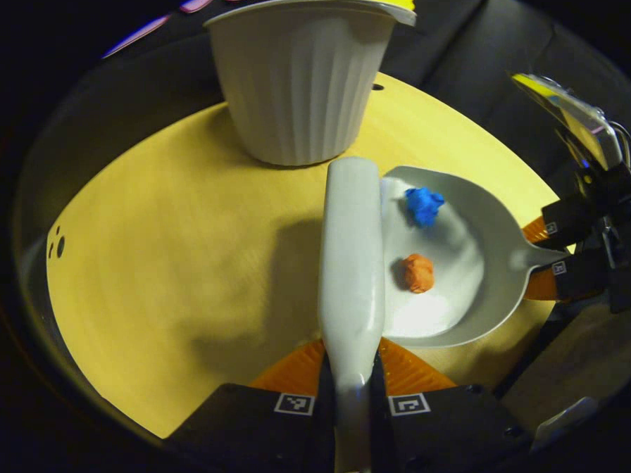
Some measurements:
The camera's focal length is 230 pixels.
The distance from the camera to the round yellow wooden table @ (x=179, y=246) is 10.0 inches.
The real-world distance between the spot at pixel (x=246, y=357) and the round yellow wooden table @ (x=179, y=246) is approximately 6.8 inches.
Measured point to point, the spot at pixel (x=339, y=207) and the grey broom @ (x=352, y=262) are 1.4 inches apart.
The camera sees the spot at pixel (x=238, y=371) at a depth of 7.7 inches.
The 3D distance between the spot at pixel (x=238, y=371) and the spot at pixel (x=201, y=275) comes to 5.1 inches.
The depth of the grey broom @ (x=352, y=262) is 4.5 inches.
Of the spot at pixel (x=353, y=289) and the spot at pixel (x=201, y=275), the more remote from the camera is the spot at pixel (x=201, y=275).
